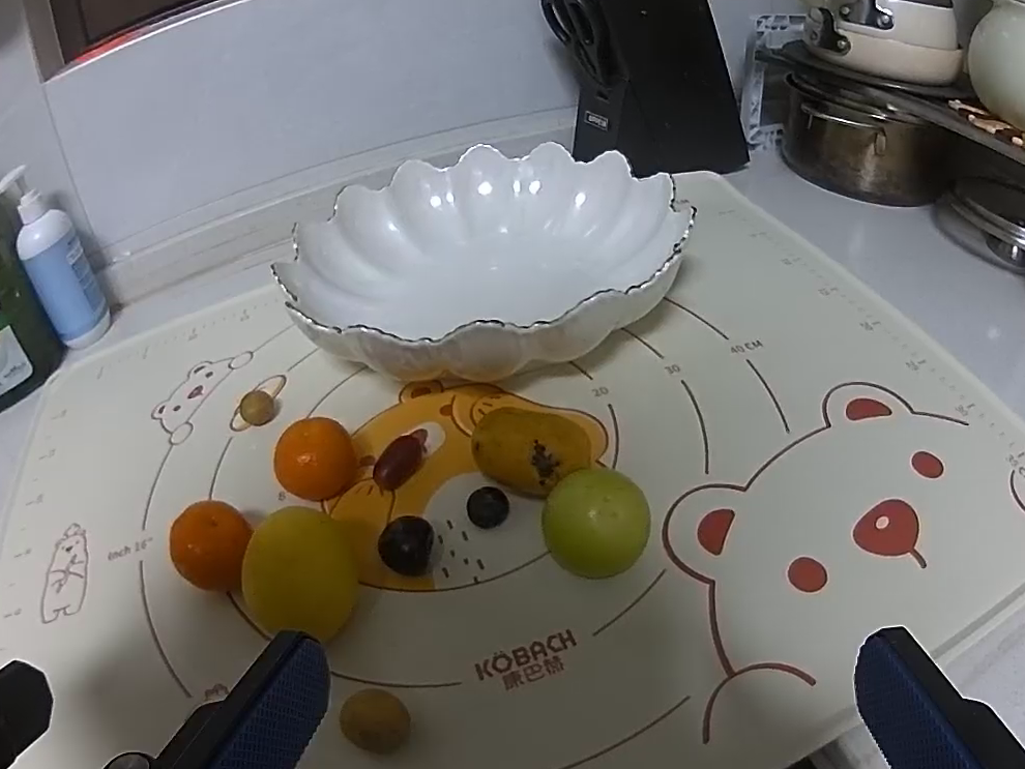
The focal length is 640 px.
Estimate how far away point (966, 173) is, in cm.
55.1
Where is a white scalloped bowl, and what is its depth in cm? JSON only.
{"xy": [492, 264], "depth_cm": 48.7}
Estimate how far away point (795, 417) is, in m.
0.364
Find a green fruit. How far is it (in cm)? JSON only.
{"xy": [595, 516], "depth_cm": 27.0}
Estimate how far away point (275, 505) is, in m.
0.329
